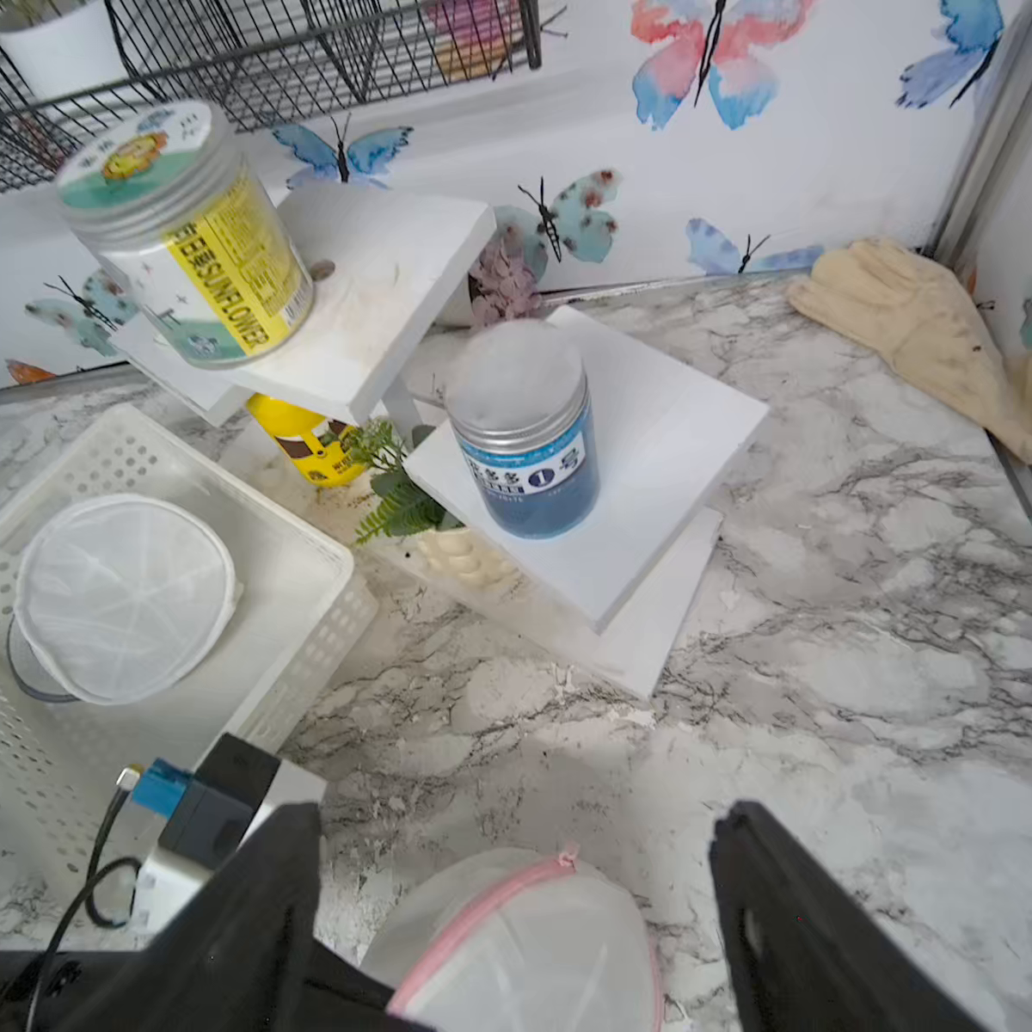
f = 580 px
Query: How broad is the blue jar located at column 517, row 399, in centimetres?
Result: 5.7cm
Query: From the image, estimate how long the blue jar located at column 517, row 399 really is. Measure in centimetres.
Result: 9.8cm
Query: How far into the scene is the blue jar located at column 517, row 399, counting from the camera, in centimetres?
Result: 24.1cm
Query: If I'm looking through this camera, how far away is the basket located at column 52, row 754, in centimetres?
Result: 46.1cm
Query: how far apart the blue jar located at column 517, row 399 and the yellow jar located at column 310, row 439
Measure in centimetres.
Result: 28.9cm
